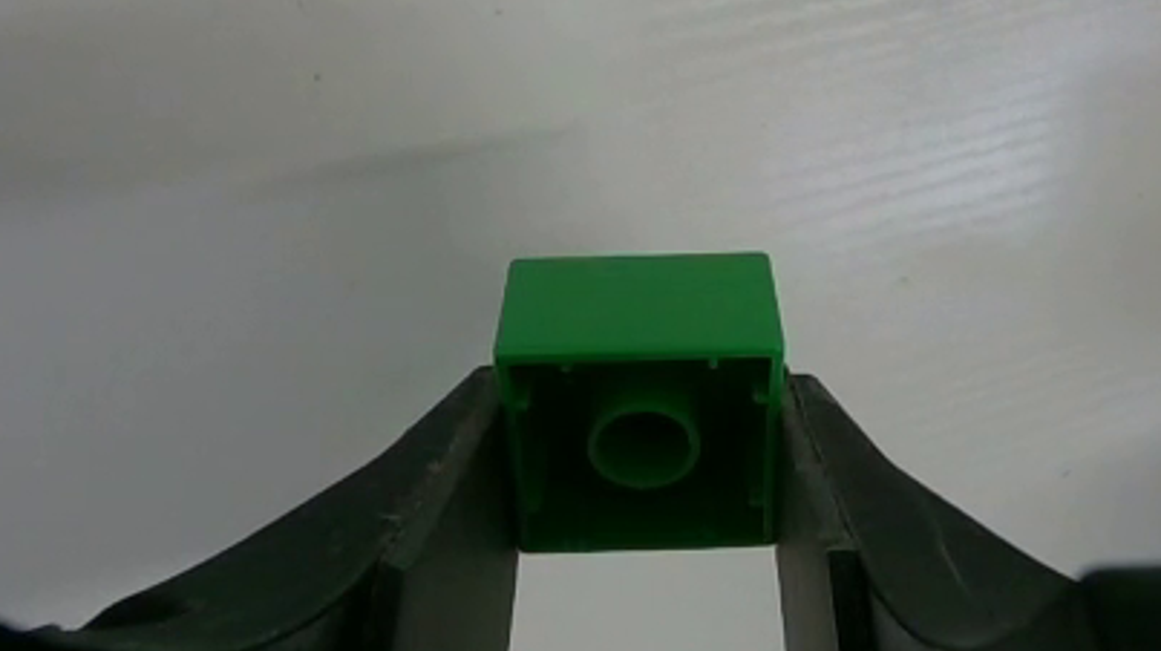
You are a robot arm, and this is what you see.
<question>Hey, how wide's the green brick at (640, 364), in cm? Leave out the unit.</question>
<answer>3.1</answer>
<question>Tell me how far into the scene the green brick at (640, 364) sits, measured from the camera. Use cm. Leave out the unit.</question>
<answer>13.1</answer>
